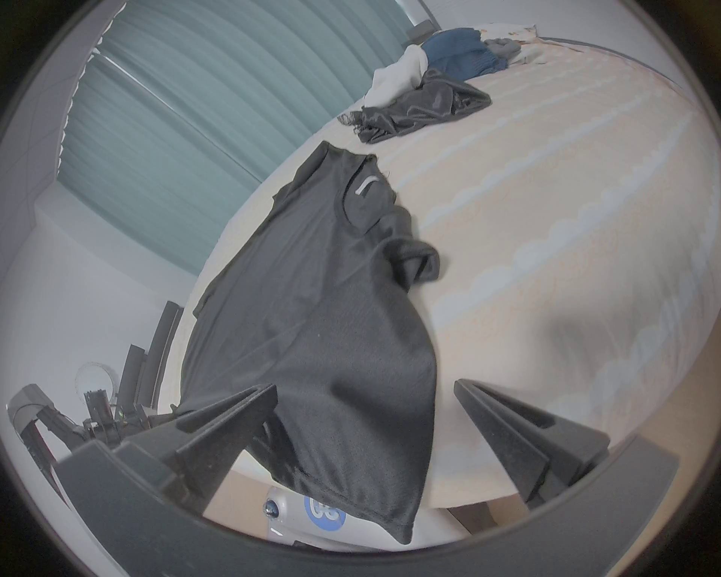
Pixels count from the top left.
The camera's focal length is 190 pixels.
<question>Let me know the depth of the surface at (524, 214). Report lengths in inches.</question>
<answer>3.9</answer>
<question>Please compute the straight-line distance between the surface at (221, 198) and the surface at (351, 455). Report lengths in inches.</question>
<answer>82.4</answer>
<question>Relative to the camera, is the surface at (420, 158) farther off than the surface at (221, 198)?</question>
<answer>no</answer>
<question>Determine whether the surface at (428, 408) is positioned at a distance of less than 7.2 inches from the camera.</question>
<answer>yes</answer>
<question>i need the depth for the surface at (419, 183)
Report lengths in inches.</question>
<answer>6.9</answer>
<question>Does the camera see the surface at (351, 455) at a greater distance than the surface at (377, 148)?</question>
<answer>no</answer>
